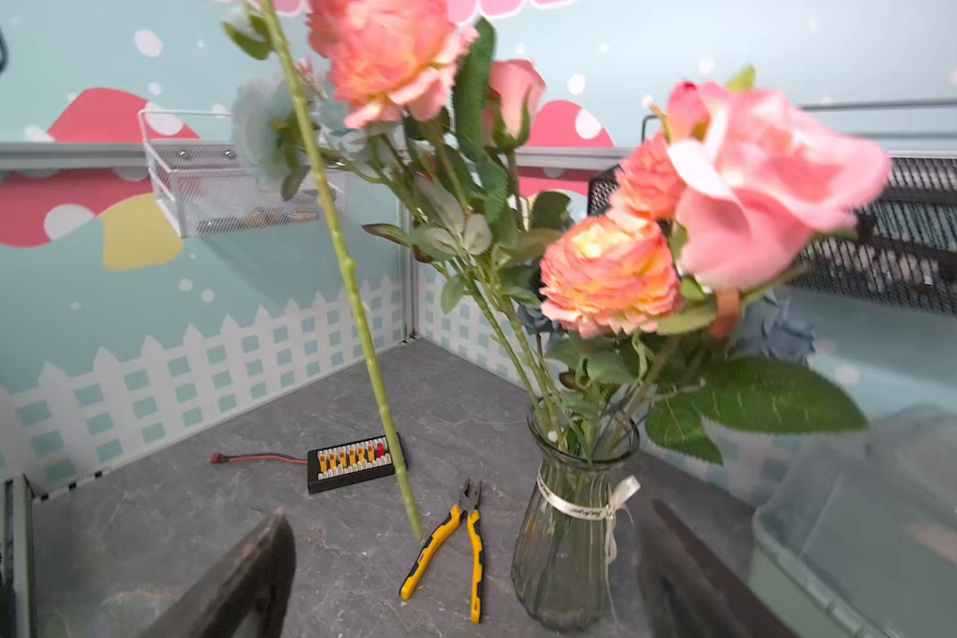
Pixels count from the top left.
how much to move the arm left or right and up or down so it lines up with the vase at (566, 551)
[A] 10.2 cm to the right / 26.3 cm up
[B] 10.2 cm to the left / 26.3 cm down
[C] 10.2 cm to the right / 26.3 cm down
[D] 10.2 cm to the left / 26.3 cm up
C
Along the approach direction, how far is the vase at (566, 551) past the fingertips?
[A] 47.8 cm
[B] 18.2 cm
[C] 11.2 cm
[D] 29.5 cm
B
